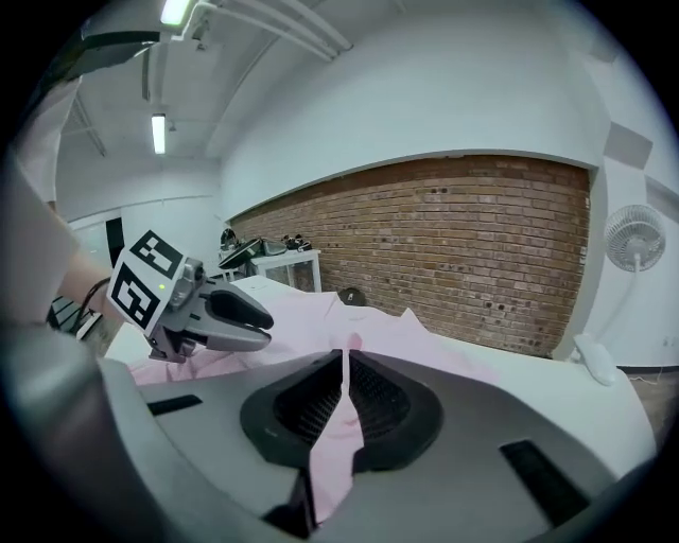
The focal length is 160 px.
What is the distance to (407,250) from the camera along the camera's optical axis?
1163mm

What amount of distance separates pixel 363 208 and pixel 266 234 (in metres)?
1.750

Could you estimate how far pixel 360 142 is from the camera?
39.78 inches

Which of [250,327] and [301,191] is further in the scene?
[301,191]

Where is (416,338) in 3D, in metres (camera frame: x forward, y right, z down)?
(0.234, 0.118, 0.104)

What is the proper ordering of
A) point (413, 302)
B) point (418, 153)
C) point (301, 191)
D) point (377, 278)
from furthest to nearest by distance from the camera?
point (301, 191) → point (377, 278) → point (413, 302) → point (418, 153)

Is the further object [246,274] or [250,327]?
[246,274]

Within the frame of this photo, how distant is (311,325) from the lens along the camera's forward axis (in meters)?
0.307

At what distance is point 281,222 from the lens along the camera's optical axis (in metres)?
2.037

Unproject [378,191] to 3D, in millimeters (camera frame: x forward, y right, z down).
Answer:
(1174, 279, -662)

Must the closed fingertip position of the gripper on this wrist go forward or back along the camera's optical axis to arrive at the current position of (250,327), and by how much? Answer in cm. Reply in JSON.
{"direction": "forward", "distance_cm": 7.3}

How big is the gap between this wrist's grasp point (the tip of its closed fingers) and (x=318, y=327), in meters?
0.204

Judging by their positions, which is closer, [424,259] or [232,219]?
[424,259]

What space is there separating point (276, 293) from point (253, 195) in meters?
2.390

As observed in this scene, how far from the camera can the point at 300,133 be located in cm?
129.2

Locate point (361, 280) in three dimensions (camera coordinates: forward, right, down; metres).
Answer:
(1.498, 0.171, 0.058)

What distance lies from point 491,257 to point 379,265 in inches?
33.12

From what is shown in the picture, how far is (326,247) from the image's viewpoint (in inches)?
65.46

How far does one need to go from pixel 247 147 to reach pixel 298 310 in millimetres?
3032

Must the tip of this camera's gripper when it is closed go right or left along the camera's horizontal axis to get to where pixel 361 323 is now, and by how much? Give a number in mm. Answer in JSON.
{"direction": "right", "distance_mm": 42}

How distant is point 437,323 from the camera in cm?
114.5

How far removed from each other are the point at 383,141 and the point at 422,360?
50.79 inches

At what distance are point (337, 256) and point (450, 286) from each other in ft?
3.402

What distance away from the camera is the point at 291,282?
2.151m

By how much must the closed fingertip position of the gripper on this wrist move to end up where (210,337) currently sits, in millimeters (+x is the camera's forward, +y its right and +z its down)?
(30, -136, 15)

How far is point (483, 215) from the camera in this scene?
0.788 m

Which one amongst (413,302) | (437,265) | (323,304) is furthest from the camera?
(413,302)
